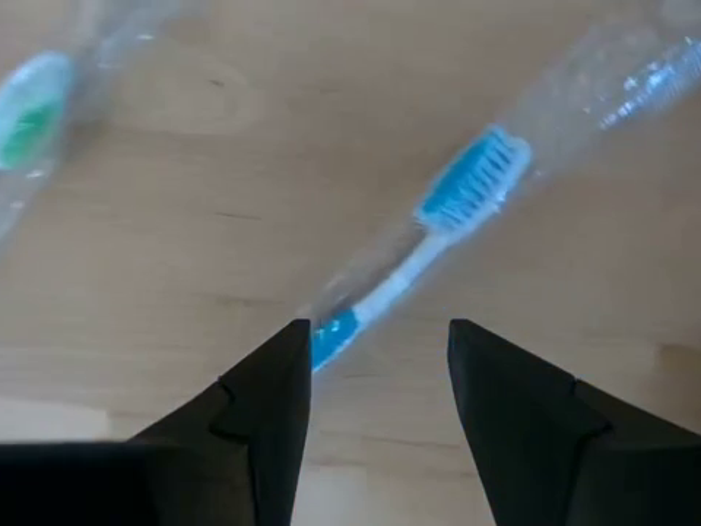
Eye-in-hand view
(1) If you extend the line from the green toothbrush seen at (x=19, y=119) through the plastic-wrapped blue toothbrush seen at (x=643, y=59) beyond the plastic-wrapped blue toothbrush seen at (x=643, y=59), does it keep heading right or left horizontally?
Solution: right
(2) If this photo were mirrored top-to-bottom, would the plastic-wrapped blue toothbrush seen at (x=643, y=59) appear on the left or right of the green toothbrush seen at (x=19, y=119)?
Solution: right
